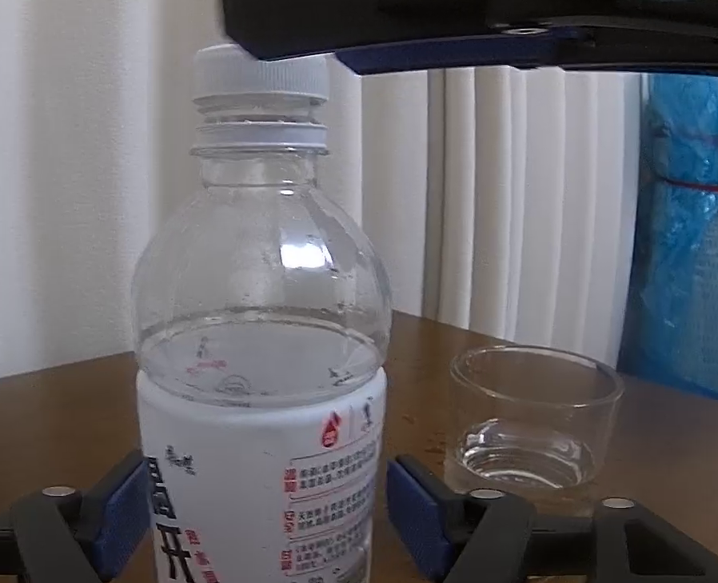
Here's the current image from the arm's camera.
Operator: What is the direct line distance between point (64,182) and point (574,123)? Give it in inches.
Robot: 32.8
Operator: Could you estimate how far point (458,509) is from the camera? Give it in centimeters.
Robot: 9.7
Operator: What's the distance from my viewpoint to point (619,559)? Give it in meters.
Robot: 0.075
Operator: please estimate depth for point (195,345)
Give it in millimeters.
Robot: 130
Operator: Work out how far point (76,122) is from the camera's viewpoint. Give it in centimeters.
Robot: 45.9
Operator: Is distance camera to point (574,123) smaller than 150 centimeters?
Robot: yep
